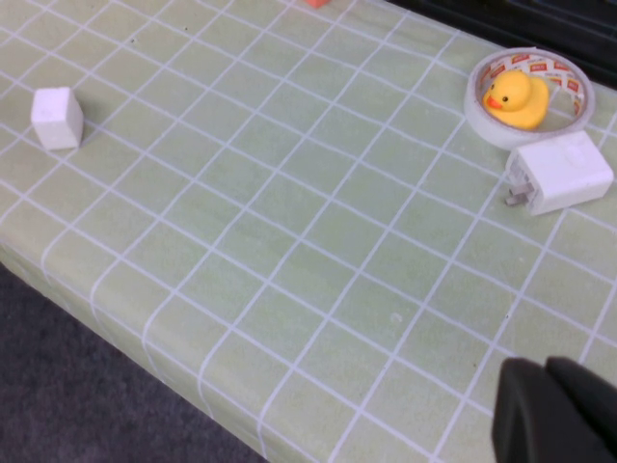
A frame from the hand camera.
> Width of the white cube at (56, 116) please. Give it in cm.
4.0 cm.
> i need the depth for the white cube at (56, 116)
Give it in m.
0.430 m.
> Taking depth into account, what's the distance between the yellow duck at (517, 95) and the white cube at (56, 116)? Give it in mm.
332 mm.
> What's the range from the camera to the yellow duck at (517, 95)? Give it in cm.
41.8 cm.
